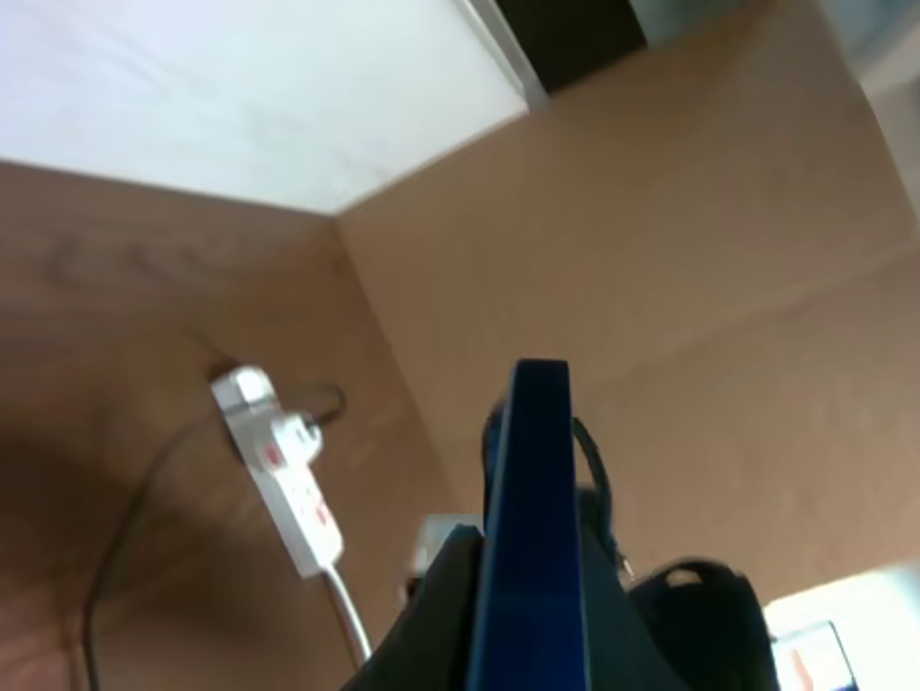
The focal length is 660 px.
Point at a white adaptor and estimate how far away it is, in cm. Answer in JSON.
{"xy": [274, 436], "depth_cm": 58.6}
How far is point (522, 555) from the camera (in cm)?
7.0
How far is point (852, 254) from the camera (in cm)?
87.6
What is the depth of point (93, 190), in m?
0.58
